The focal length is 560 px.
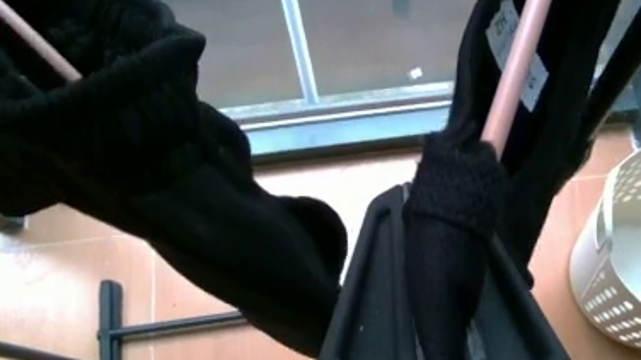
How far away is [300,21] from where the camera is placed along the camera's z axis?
3.824ft

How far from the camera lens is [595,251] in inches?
36.84

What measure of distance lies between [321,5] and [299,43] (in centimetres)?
11.2

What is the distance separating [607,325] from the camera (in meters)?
1.031

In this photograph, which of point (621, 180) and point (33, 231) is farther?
point (33, 231)

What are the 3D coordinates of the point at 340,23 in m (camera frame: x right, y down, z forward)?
(0.045, -0.322, 1.170)

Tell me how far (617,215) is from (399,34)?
632 mm

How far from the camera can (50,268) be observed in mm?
1349

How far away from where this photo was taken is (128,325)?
1.254 metres

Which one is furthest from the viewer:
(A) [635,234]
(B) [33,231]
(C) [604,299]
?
(B) [33,231]

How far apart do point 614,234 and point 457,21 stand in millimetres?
594

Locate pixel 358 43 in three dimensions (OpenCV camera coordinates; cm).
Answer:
(8.7, -29.5, 122.4)

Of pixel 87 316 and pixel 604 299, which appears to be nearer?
pixel 604 299

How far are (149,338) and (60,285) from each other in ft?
0.859

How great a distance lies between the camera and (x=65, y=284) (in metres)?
1.327

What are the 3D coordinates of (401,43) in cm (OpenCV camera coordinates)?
(18.1, -29.9, 122.6)

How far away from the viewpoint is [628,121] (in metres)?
1.300

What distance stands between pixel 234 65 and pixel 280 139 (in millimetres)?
199

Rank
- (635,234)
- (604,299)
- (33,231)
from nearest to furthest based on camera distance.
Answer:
(604,299)
(635,234)
(33,231)

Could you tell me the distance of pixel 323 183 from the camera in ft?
4.448

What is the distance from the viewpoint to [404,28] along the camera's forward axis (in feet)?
3.889

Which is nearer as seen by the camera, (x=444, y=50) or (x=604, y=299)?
(x=604, y=299)

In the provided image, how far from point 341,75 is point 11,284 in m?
0.912
